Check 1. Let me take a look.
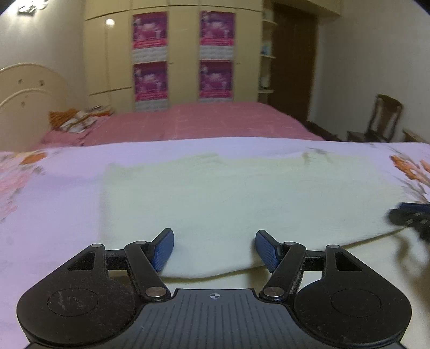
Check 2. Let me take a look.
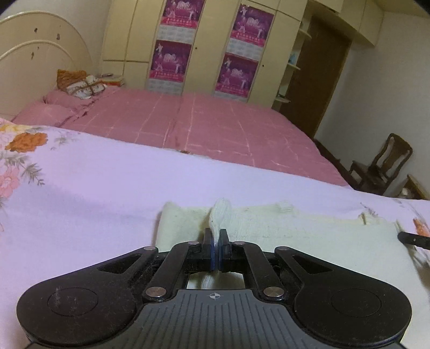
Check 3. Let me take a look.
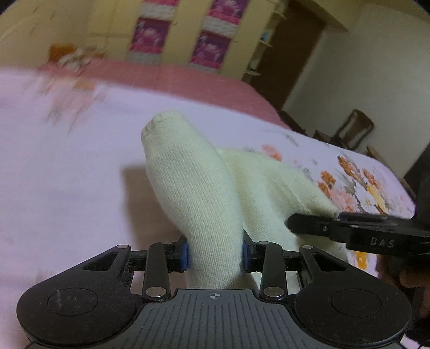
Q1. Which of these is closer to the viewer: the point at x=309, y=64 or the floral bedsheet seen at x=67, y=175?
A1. The floral bedsheet seen at x=67, y=175

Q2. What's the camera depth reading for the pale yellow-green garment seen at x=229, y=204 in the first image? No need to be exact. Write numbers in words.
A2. Fifteen centimetres

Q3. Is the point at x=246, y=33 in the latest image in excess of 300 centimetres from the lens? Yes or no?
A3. No

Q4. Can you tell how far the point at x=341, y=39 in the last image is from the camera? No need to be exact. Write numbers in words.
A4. Two hundred eighteen centimetres

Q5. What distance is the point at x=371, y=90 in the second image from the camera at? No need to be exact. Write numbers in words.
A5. Two hundred six centimetres

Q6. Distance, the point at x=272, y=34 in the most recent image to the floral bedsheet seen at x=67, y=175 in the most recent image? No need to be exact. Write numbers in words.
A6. Three hundred forty-one centimetres

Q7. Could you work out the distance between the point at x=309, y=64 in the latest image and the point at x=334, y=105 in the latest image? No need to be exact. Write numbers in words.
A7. One hundred four centimetres

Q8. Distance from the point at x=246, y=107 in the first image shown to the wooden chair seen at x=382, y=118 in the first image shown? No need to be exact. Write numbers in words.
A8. One hundred eighty-one centimetres

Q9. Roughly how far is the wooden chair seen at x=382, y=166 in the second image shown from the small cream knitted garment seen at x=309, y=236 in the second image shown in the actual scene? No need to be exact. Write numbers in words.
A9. Two hundred seventy-five centimetres

